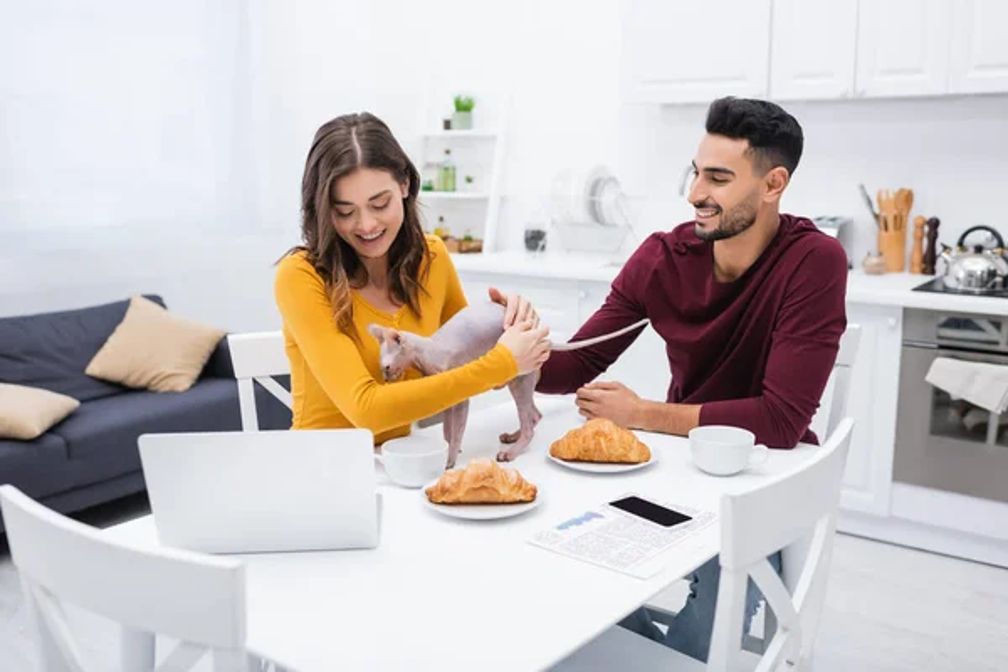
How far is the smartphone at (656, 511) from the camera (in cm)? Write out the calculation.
Opposite edges: (609, 502), (692, 518)
Physical size across the view ≈ 12.8 cm
Apparent size = √((692 − 609)² + (518 − 502)²) = 85 px
Focal length ≈ 950 px
Depth = focal length × physical size ÷ apparent size = 950 × 12.8 ÷ 85 = 143.1 cm
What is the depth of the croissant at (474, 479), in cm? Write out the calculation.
Opposite edges: (424, 489), (537, 489)
Physical size across the view ≈ 17.0 cm
Apparent size = 537 − 424 = 113 px
Depth = focal length × physical size ÷ apparent size = 950 × 17.0 ÷ 113 = 142.9 cm
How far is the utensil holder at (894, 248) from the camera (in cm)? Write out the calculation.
Opposite edges: (892, 229), (892, 272)
Physical size across the view ≈ 16.0 cm
Apparent size = 272 − 229 = 43 px
Depth = focal length × physical size ÷ apparent size = 950 × 16.0 ÷ 43 = 353.5 cm
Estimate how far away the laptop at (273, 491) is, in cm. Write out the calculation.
Opposite edges: (146, 490), (377, 484)
Physical size across the view ≈ 30.5 cm
Apparent size = √((377 − 146)² + (490 − 484)²) = 231 px
Depth = focal length × physical size ÷ apparent size = 950 × 30.5 ÷ 231 = 125.4 cm
